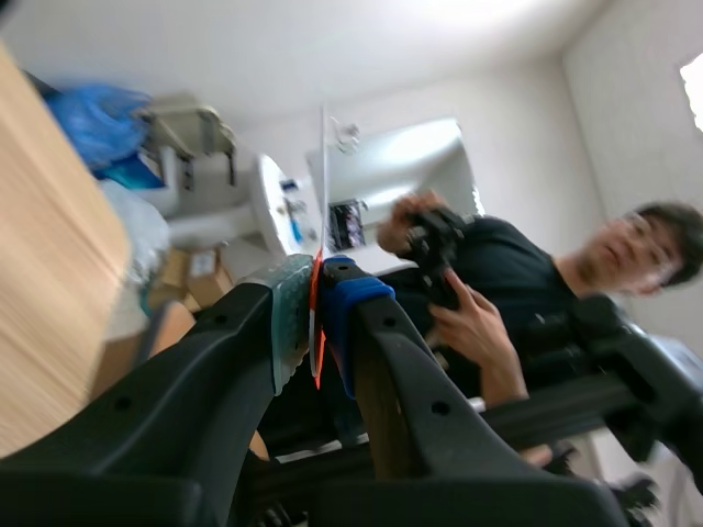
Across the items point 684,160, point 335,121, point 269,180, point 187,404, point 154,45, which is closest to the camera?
point 187,404

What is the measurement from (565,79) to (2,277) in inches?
99.96

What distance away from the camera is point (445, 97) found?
7.473 ft

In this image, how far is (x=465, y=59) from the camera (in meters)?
2.053

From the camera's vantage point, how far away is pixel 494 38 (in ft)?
6.286

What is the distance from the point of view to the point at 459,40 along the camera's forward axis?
1869 mm

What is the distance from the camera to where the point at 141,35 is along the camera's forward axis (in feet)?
4.623

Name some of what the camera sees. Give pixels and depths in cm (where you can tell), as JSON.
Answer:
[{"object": "thin white disc paddle", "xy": [325, 165]}, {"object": "person", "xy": [494, 286], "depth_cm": 89.6}]

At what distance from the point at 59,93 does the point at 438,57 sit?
1.575 meters

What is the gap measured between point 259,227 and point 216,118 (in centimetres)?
52.4

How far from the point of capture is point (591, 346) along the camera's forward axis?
2.357 feet

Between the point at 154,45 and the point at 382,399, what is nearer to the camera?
the point at 382,399

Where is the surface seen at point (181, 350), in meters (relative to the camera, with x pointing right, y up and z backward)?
(-0.030, -0.015, -0.073)

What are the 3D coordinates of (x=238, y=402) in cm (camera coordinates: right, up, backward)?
(-2.3, -2.8, -8.4)

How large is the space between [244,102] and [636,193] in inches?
74.28

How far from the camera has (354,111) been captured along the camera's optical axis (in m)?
2.316

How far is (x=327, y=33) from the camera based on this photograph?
64.30 inches

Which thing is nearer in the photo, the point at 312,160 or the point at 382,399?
the point at 382,399
